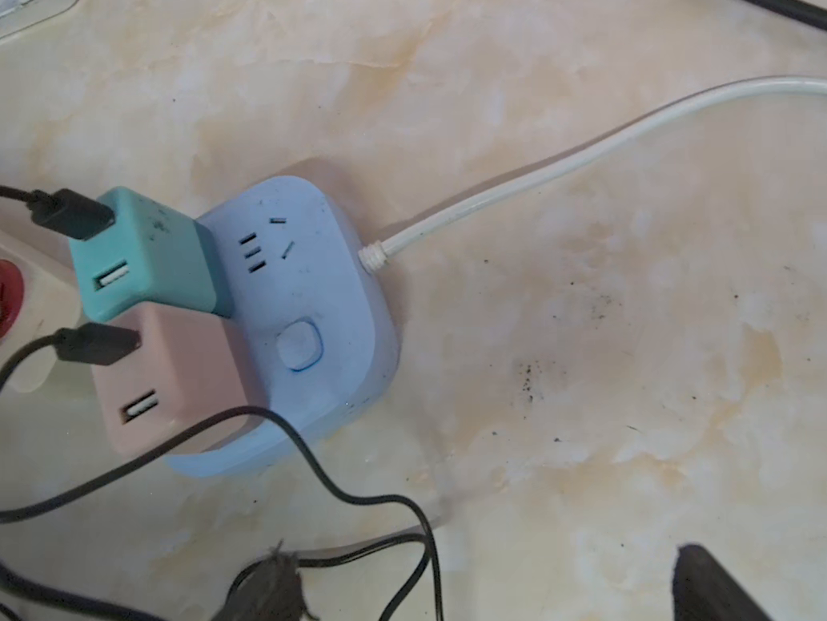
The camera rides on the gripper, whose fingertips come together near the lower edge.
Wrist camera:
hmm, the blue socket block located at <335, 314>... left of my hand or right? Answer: left
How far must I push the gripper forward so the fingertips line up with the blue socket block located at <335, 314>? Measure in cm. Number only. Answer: 11.6
